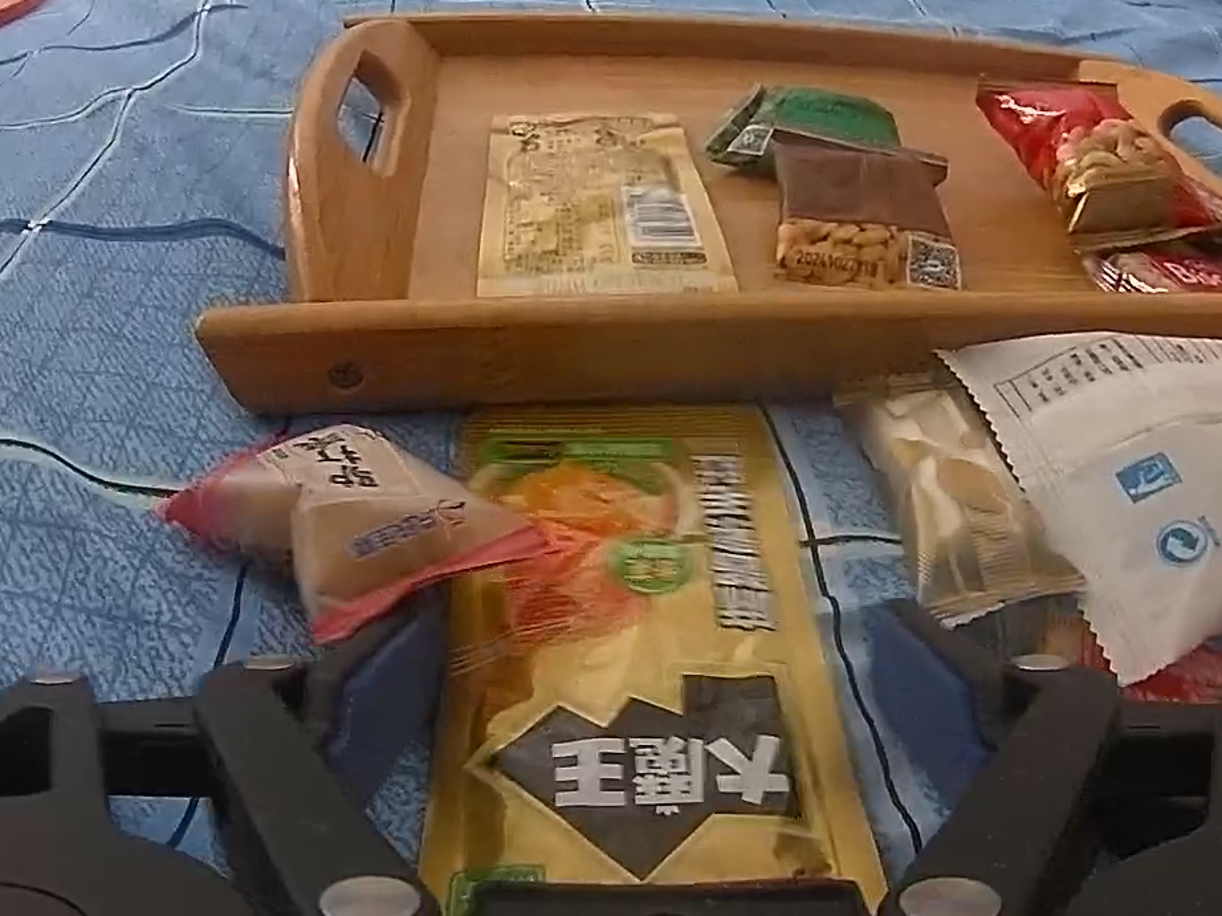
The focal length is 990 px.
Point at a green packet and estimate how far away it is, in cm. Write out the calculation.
Position in the image: (772, 112)
Edge pixels: (706, 142), (881, 104)
Apparent size = sqrt((881 - 706)^2 + (142 - 104)^2) = 179 px
Physical size ≈ 5.9 cm
Depth = focal length * physical size / apparent size = 990 * 5.9 / 179 = 32.6 cm
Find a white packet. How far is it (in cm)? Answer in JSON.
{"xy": [1190, 469], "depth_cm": 17.5}
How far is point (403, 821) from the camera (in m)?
0.13
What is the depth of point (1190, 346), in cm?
20.8
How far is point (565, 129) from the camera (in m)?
0.32
